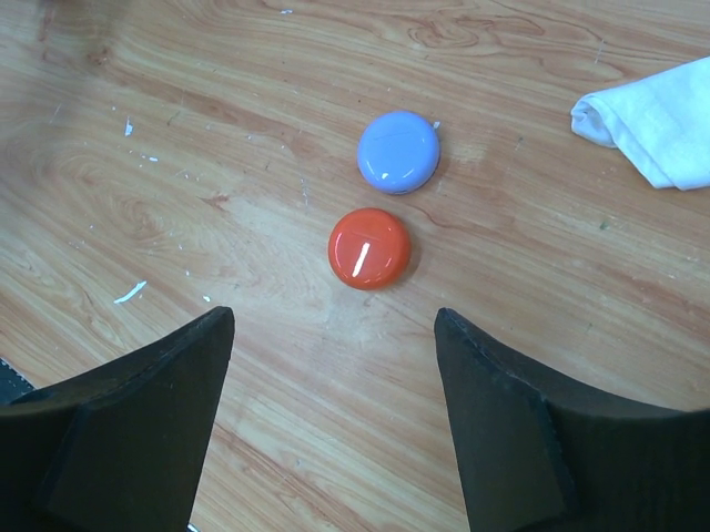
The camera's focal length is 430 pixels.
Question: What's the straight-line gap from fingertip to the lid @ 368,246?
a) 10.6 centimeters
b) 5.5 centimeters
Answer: a

